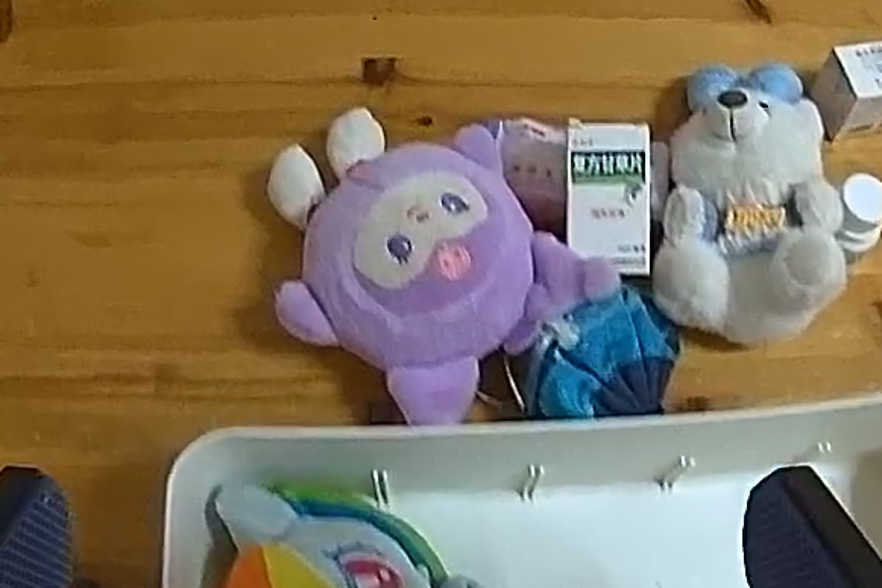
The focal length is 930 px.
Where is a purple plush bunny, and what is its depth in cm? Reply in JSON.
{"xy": [424, 262], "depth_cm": 34.4}
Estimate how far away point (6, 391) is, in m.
0.391
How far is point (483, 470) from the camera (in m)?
0.340
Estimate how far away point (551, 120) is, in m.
0.445
